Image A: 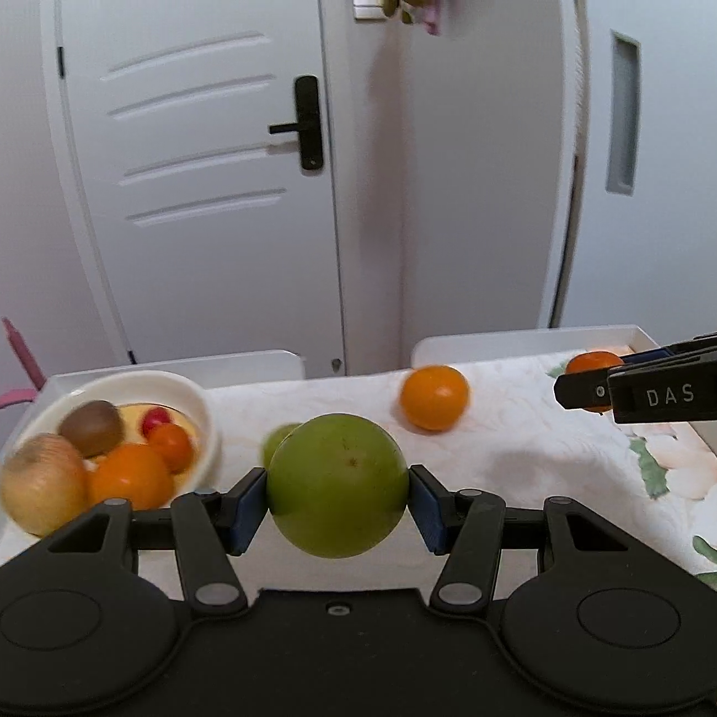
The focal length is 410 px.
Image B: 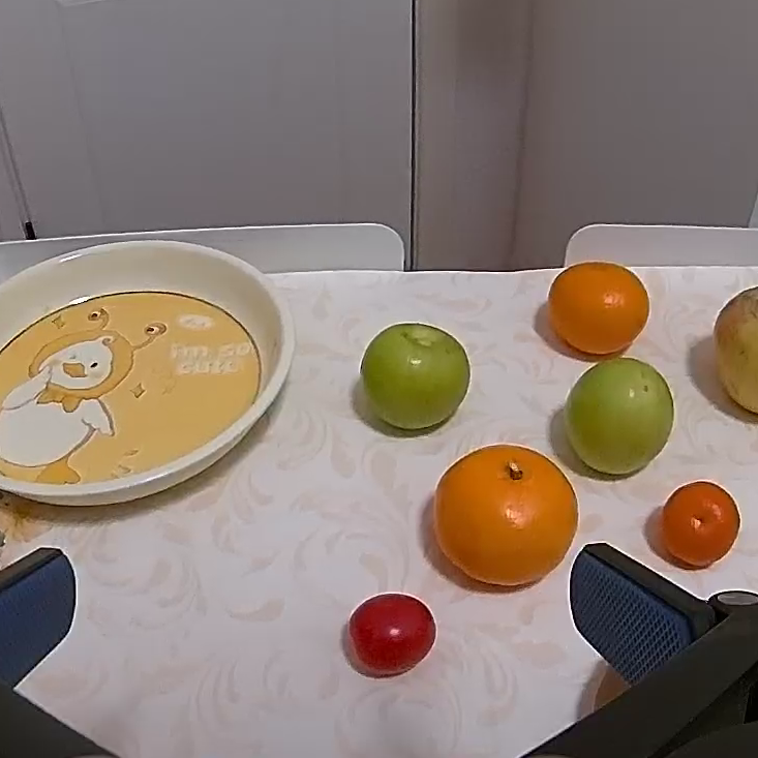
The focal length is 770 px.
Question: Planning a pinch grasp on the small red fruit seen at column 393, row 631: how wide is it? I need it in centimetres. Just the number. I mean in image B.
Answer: 3.5

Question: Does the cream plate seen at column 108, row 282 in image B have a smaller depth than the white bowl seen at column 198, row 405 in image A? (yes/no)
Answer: no

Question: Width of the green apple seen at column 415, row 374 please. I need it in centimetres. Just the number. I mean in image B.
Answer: 5.3

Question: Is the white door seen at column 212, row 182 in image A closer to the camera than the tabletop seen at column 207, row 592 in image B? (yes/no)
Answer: no

